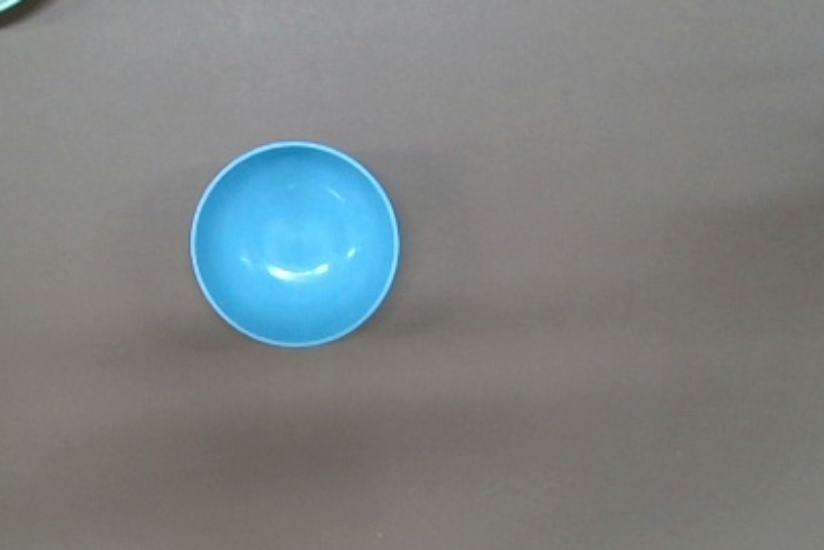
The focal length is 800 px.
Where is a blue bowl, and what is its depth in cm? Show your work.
Location: (296, 230)
Opposite edges: (191, 244), (398, 244)
Size in the image = 398 - 191 = 207 px
Real size ≈ 13.5 cm
Depth = focal length · real size / size in the image = 800 · 13.5 / 207 = 52.2 cm
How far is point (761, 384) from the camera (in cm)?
58.5
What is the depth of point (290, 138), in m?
0.552
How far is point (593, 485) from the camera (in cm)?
60.2
